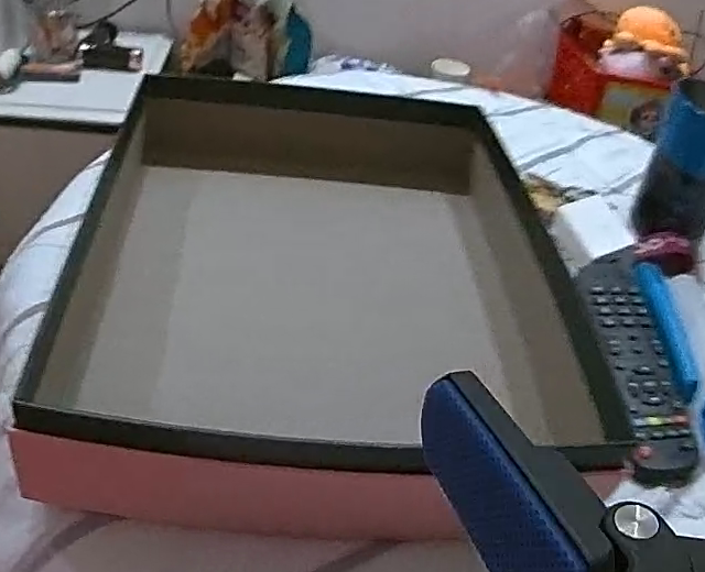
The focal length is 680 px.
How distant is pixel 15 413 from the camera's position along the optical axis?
0.204 meters

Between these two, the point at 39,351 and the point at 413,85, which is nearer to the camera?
the point at 39,351

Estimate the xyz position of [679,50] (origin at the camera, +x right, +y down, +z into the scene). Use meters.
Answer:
(0.698, -0.426, 1.215)

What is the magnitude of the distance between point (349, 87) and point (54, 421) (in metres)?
0.438

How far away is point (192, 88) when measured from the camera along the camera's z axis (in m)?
0.410

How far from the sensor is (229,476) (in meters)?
0.223

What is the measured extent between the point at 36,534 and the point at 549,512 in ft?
0.753

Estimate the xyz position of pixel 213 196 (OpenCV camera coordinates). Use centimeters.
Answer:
(-8.6, -5.6, 41.3)

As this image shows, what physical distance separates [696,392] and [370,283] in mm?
198

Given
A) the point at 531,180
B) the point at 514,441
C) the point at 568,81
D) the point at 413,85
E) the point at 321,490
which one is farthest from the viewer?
the point at 568,81

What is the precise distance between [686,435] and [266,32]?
108.6cm

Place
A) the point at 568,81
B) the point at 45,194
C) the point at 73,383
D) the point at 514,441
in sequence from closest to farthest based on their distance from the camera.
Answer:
the point at 514,441
the point at 73,383
the point at 45,194
the point at 568,81

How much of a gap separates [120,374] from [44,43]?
1069 mm

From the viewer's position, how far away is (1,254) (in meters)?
1.177

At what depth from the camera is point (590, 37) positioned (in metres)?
1.304

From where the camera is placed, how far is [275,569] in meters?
0.240

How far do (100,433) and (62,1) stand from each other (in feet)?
3.723

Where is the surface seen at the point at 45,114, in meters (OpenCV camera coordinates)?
(-0.496, -0.279, 1.002)

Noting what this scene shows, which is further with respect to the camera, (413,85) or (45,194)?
(45,194)

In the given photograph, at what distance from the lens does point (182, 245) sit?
37.0 centimetres

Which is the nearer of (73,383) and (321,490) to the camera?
(321,490)

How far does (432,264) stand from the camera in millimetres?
400

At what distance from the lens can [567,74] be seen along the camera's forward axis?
1328mm
